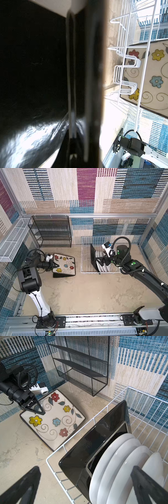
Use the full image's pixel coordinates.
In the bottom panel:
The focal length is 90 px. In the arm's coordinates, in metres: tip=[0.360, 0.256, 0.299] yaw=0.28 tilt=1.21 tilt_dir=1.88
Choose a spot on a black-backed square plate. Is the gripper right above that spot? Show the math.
Black-backed square plate: at (98, 440)
Spot straight below the gripper: (90, 492)
Gap right in the image: about 0.023 m
Gap up in the image: about 0.077 m
Image right, in the arm's axes = (cos(yaw), sin(yaw)) = (cos(0.28), sin(0.28)) = (0.961, 0.276)
Image up, in the arm's axes = (-sin(yaw), cos(yaw)) = (-0.276, 0.961)
Move = gap right * image right + gap up * image up = 0.023 * (0.961, 0.276) + 0.077 * (-0.276, 0.961) = (0.001, 0.080) m
Goal = tip + move = (0.360, 0.256) + (0.001, 0.080) = (0.361, 0.336) m
Distance to move = sqrt(0.001^2 + 0.080^2) = 0.080 m
Lined up (within 0.02 m)? 0.080 >= 0.02, so no
